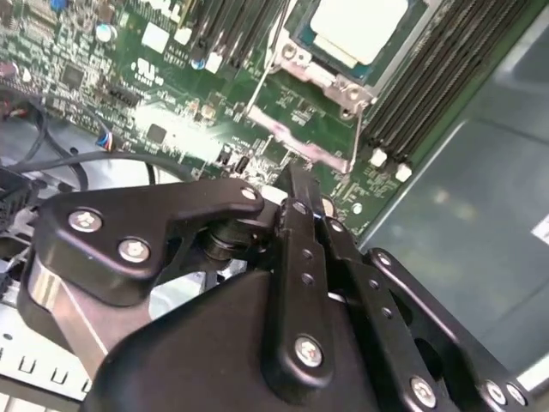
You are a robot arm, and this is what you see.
Report the depth value at the green motherboard at <171, 112>. Give it in mm. Roughly is fine. Say it as you would aloud.
Answer: two hundred eighteen millimetres
Guess how far the socket at <331, 82> is from the lens. Give it in mm. Roughly is fine. Say it as you would aloud.
Answer: two hundred six millimetres
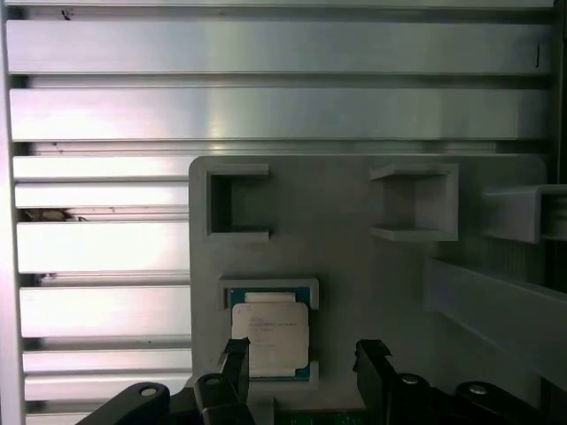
Report the depth value at the cpu at <270, 335>. Give it in mm. Roughly is fine. Say it as you would aloud.
Answer: one hundred ninety-six millimetres
Guess how far the point at <144, 178> is from the lens. Give it in mm. Roughly is fine. Say it as you would aloud.
Answer: two hundred twelve millimetres
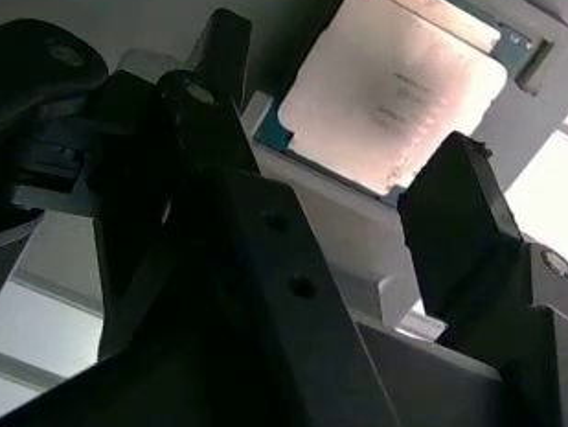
Report the depth value at the chip at <331, 140>. Give it in mm. Roughly is fine. Say it as you would aloud.
Answer: one hundred seventy-three millimetres
Guess how far the point at <284, 361> is from the lens. Give it in mm. Roughly is fine. Say it as you would aloud.
Answer: sixty-nine millimetres
